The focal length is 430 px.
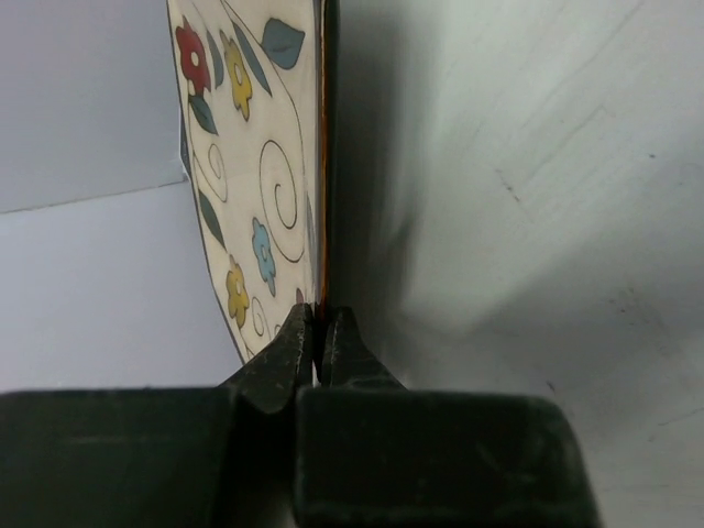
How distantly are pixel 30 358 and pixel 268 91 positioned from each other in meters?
0.297

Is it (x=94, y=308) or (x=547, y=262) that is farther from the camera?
(x=94, y=308)

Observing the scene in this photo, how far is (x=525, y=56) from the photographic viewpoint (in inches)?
3.47

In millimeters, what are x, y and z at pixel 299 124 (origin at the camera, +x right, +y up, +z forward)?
(-15, 48, 146)

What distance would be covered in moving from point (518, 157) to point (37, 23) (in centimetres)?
32.4

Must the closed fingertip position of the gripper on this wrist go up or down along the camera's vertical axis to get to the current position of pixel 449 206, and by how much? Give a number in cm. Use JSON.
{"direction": "up", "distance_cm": 3.4}

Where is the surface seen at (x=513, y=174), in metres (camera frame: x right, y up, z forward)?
(0.039, 0.021, 0.098)

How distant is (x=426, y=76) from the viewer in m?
0.112

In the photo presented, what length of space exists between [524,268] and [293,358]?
58 millimetres

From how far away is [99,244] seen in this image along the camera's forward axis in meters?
0.384

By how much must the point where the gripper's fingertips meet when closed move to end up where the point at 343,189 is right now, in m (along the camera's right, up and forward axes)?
(0.005, 0.046, 0.012)

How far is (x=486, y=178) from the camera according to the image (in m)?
0.105

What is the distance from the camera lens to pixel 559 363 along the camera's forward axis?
0.332 feet

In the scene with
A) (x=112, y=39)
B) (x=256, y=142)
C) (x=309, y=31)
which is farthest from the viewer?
(x=112, y=39)

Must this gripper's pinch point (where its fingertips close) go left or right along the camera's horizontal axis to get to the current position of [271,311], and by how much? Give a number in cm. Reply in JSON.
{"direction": "left", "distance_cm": 3.1}

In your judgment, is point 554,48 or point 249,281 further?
point 249,281

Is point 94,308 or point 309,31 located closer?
point 309,31

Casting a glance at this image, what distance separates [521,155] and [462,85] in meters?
0.024

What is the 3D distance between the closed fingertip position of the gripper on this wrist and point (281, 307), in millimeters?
60

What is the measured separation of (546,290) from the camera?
0.099 meters

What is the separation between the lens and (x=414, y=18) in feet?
0.363

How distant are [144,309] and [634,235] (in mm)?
367

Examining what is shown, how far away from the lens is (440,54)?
107 mm

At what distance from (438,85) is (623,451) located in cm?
9.5

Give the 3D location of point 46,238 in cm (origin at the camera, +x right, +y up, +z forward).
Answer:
(-25.9, 2.6, 37.2)

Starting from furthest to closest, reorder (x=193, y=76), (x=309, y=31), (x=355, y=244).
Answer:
(x=193, y=76), (x=355, y=244), (x=309, y=31)

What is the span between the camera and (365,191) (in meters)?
0.150
